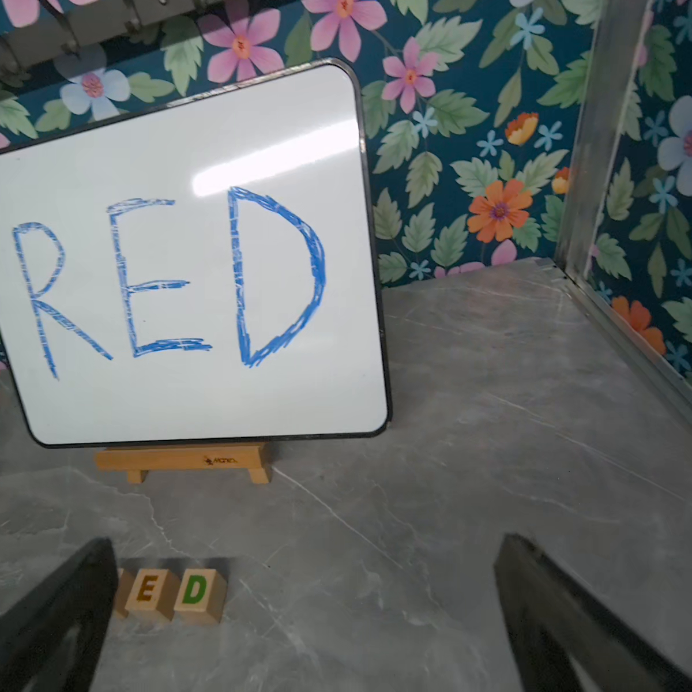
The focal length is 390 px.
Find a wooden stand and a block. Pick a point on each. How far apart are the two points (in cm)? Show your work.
Wooden stand: pixel (137, 459), depth: about 40.7 cm
Block: pixel (199, 604), depth: about 31.4 cm
Gap in the image plane: about 12.0 cm
Depth gap = 40.7 - 31.4 = 9.3 cm
Straight-line distance = sqrt(gap in the image plane^2 + depth gap^2) = sqrt(12.0^2 + 9.3^2) = 15.2 cm
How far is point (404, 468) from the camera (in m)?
0.381
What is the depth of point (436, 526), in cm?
33.6
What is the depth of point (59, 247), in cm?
37.1
